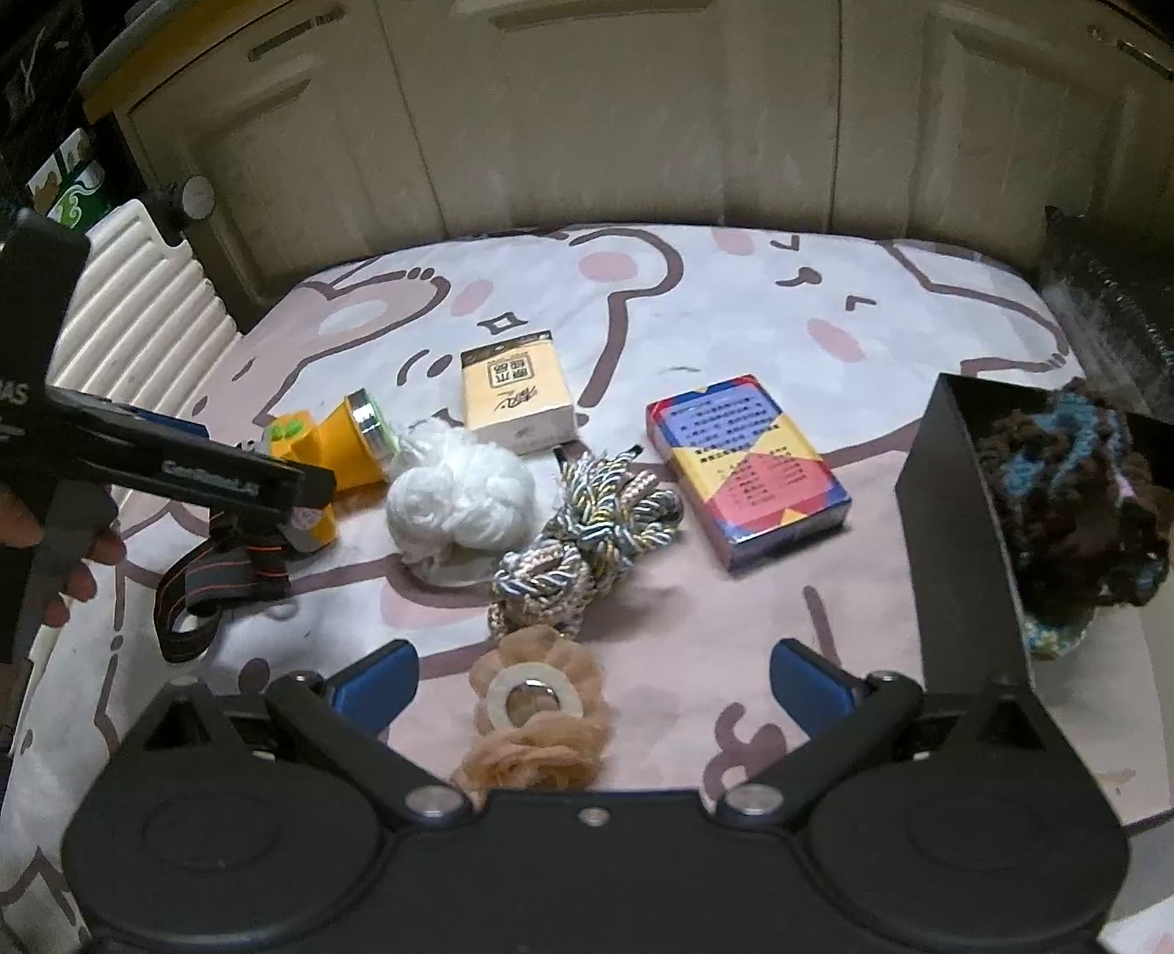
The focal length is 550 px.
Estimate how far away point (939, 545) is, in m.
0.177
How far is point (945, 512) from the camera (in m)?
0.175
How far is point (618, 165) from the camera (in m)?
0.384
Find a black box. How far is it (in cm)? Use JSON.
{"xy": [962, 536], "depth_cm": 15.9}
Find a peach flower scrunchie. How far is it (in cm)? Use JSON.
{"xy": [536, 716], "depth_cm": 15.6}
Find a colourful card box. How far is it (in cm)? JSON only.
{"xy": [749, 470], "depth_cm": 22.6}
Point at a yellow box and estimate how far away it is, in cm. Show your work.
Position in the image: (518, 397)
Opposite edges: (463, 411), (566, 384)
Apparent size = √((566 - 463)² + (411 - 384)²) = 106 px
Physical size ≈ 5.3 cm
Distance = focal length · physical size / apparent size = 550 · 5.3 / 106 = 27.5 cm
